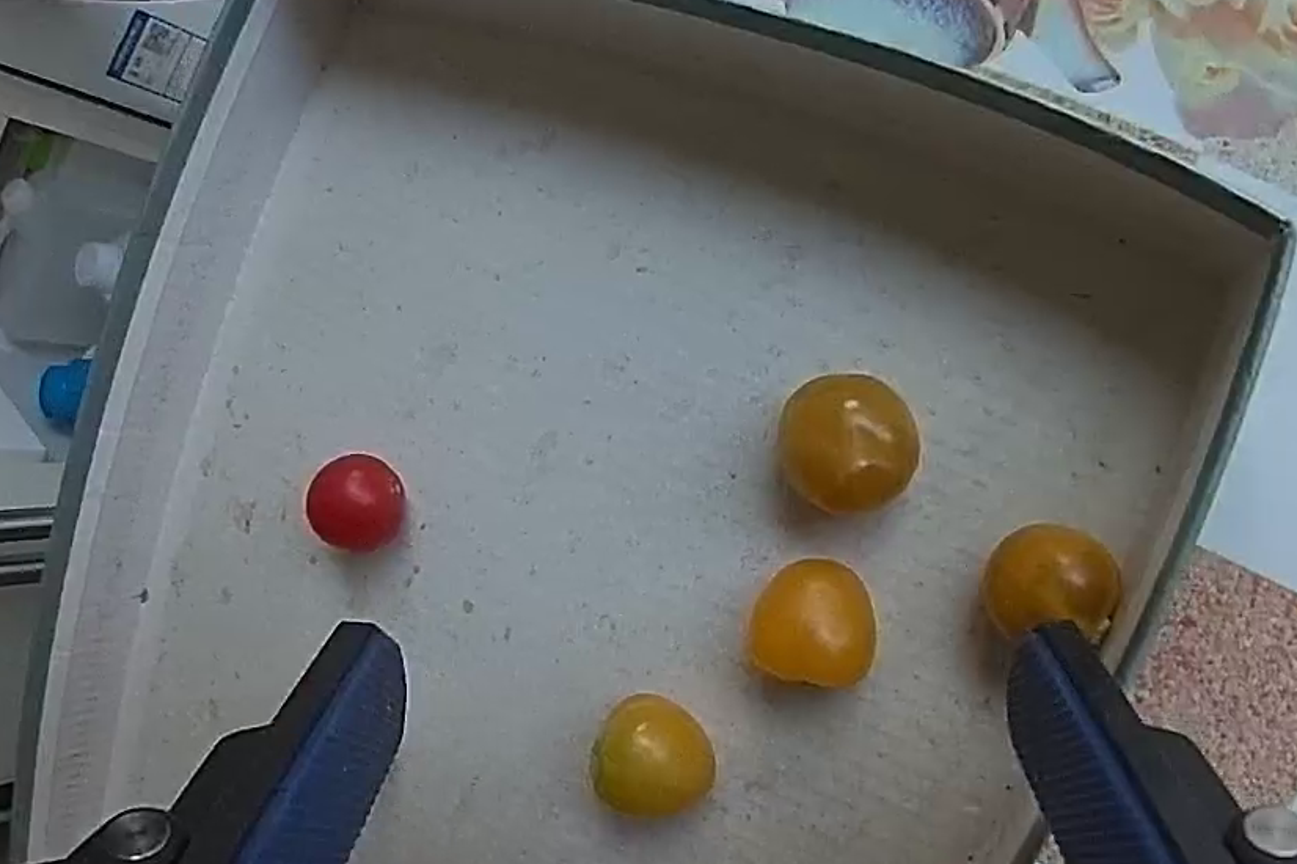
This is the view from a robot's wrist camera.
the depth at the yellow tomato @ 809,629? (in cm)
The depth is 14.8 cm.

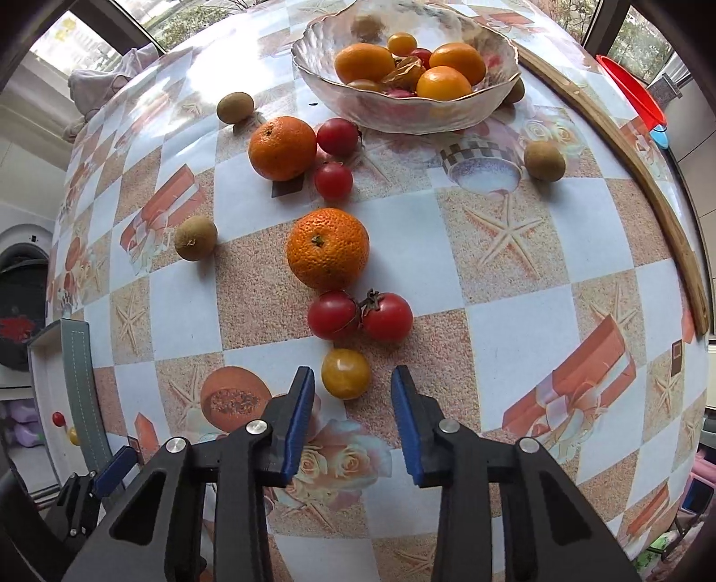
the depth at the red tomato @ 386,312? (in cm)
The depth is 11.1 cm.

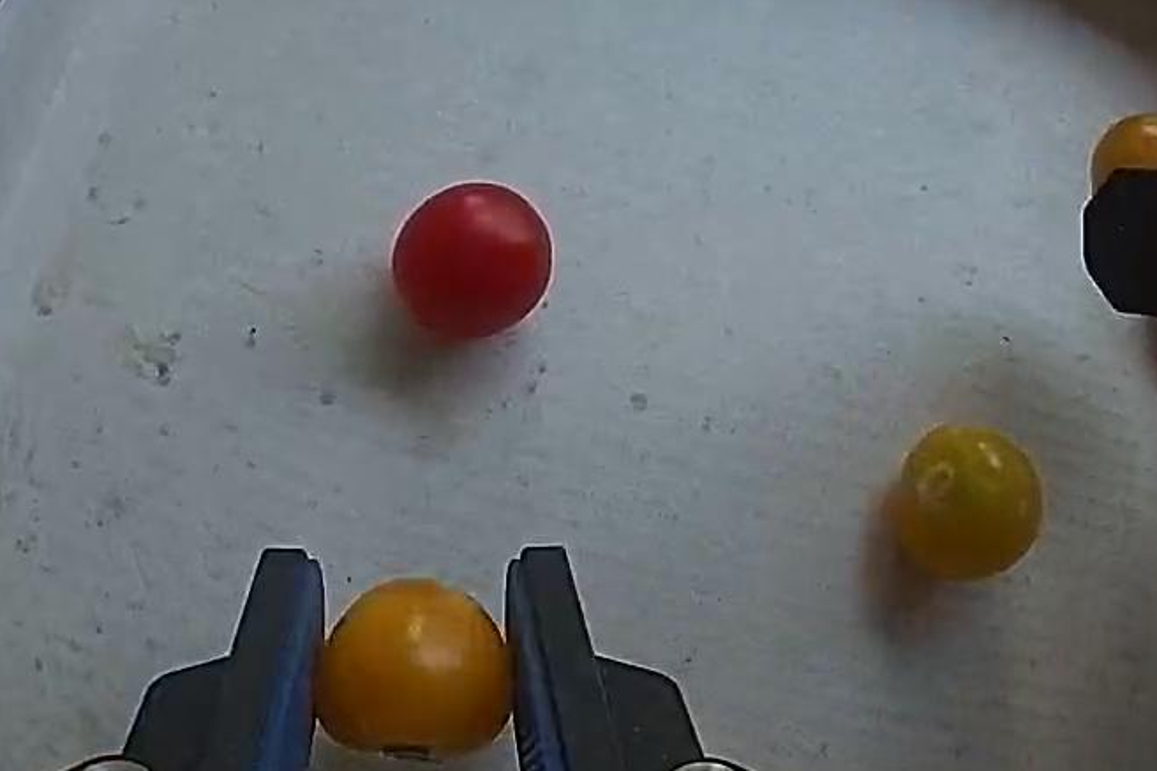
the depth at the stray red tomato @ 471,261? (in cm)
The depth is 13.5 cm.

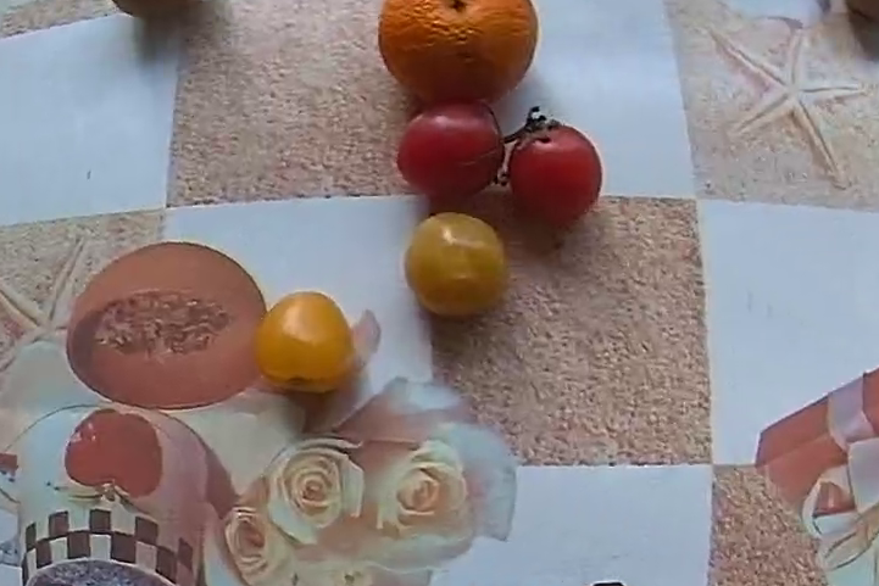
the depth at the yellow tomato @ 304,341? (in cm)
The depth is 15.7 cm.

